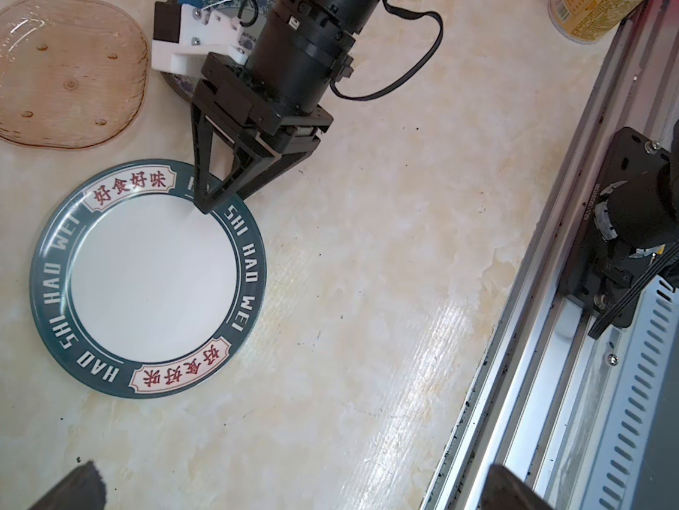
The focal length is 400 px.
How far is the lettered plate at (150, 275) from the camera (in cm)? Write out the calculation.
Real span ≈ 18.2 cm
Opposite edges: (52, 215), (240, 346)
Span in the image = √((240 − 52)² + (346 − 215)²) = 229 px
Depth = focal length × real span / span in the image = 400 × 18.2 / 229 = 31.8 cm
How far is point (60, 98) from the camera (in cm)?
36.5
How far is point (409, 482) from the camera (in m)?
0.322
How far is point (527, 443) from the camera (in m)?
0.343
